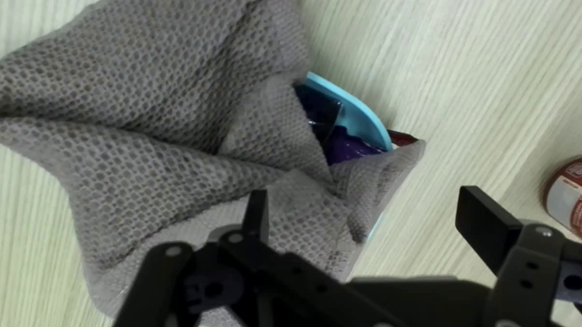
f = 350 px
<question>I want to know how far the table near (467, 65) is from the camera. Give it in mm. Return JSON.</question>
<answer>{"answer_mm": 230}</answer>
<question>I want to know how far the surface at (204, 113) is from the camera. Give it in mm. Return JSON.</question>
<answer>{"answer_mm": 204}</answer>
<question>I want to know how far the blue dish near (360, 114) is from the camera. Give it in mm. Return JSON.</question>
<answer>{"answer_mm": 216}</answer>
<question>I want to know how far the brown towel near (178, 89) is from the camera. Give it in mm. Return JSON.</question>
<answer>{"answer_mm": 195}</answer>
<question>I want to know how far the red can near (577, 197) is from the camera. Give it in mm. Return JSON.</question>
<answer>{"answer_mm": 239}</answer>
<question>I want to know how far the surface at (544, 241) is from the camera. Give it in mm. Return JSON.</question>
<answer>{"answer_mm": 106}</answer>
